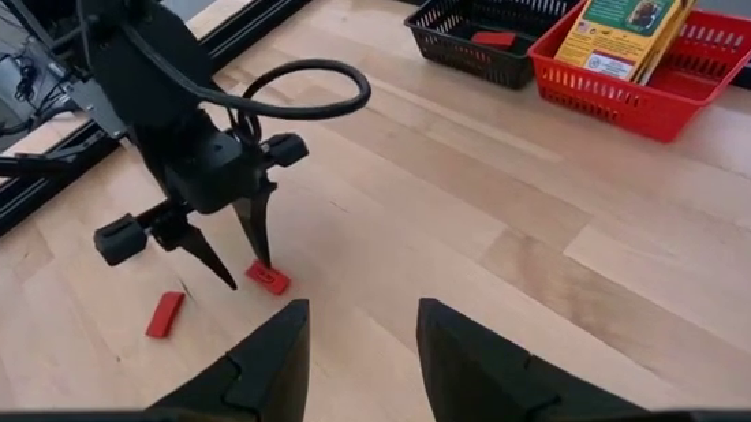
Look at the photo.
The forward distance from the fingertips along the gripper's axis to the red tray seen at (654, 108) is 29 centimeters.
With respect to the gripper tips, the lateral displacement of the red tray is 27 centimeters to the right.
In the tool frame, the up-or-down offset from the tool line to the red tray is 3 centimeters up.
